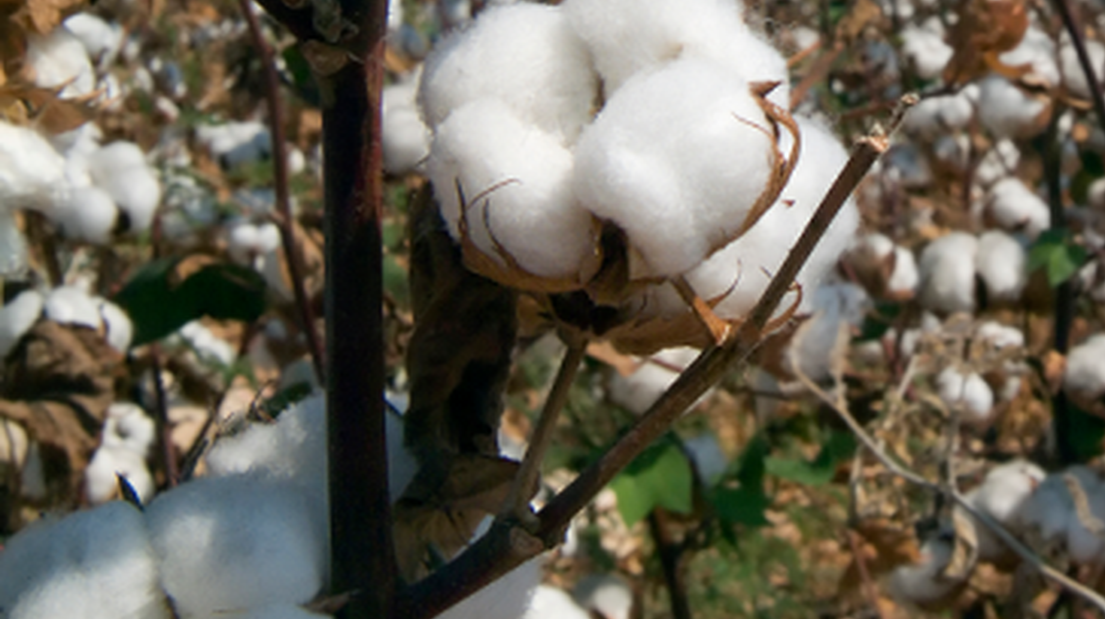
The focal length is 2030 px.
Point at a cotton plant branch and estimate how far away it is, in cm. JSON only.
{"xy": [1094, 86], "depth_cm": 78.0}
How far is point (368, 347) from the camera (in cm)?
34.0
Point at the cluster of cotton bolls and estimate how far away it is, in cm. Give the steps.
Position in the image: (623, 141)
Endpoints: (423, 80), (851, 213)
Size in the image = √((851 - 423)² + (213 - 80)²) = 448 px
Real size ≈ 6.9 cm
Depth = focal length × real size / size in the image = 2030 × 6.9 / 448 = 31.3 cm
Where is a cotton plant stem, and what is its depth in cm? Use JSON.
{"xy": [629, 441], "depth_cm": 31.5}
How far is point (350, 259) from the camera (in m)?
0.34
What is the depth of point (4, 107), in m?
0.44
